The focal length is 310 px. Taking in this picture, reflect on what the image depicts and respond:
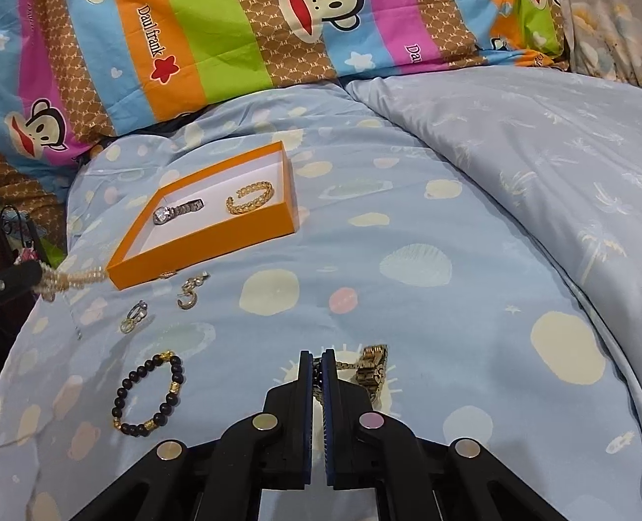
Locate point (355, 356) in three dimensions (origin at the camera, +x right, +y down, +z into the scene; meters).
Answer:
(0.019, 0.053, 0.164)

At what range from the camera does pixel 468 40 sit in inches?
22.09

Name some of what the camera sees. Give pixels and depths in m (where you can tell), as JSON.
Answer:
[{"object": "silver watch", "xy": [177, 211], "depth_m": 0.387}, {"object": "pearl strand", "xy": [62, 280]}, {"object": "gold watch", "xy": [370, 365], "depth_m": 0.151}, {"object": "black bead bracelet", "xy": [148, 395]}, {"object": "orange tray", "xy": [197, 244], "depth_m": 0.263}, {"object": "striped monkey-print pillow", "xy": [217, 27]}]

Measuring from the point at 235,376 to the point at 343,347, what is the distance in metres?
0.069

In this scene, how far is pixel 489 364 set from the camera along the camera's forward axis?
5.37 inches

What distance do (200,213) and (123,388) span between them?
0.246 meters

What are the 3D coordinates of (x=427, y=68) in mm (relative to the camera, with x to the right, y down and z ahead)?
(258, -475, 614)

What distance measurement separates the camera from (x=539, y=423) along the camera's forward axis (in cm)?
10.4

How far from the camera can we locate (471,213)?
0.235 metres

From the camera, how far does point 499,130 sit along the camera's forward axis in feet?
0.930

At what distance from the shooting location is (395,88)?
52.1 cm

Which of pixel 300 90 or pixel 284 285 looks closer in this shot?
pixel 284 285

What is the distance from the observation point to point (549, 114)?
1.011 feet

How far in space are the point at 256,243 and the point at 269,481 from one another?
0.229 metres

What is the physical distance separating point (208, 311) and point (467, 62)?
80.4cm

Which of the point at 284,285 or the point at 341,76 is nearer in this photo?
the point at 284,285

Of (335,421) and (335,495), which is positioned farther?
(335,495)

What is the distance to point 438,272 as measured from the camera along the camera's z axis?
19.4 cm
